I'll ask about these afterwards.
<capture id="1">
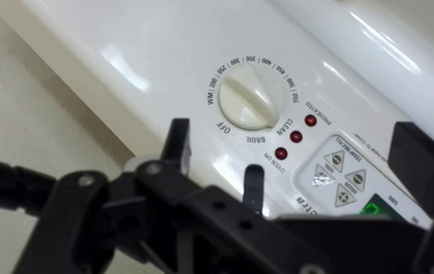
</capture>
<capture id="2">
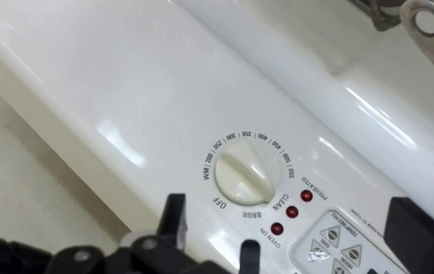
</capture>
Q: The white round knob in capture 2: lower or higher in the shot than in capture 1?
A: Lower.
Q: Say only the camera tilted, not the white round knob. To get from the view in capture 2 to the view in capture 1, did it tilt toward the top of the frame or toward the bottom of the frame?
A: Toward the bottom of the frame.
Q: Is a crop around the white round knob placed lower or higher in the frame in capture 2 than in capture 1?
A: Lower.
